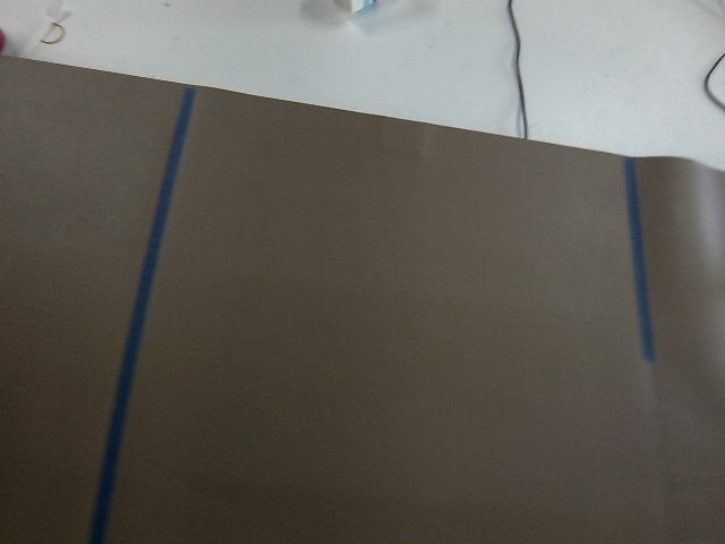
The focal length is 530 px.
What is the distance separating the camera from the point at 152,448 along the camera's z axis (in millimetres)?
311

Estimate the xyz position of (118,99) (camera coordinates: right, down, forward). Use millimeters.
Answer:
(-174, -125, 374)

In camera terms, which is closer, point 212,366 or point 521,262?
point 212,366

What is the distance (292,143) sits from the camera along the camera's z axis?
1.218 feet

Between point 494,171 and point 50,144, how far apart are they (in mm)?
309

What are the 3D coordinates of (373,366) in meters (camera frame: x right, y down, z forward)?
(0.006, 0.057, 0.328)

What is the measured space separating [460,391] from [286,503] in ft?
0.40

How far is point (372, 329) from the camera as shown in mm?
334

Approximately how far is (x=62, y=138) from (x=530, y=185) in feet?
1.08

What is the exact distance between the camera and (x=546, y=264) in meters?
0.36

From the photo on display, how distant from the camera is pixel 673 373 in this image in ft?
1.14

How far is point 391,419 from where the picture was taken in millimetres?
320

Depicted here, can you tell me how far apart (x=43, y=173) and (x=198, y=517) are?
247mm

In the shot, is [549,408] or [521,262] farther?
[521,262]

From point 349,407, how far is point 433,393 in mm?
52

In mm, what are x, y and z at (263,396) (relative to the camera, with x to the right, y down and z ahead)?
(-61, 73, 320)

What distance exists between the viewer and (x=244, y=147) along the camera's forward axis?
370 mm

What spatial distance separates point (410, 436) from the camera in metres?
0.32

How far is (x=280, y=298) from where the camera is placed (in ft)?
1.11

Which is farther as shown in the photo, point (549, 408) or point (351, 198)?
point (351, 198)
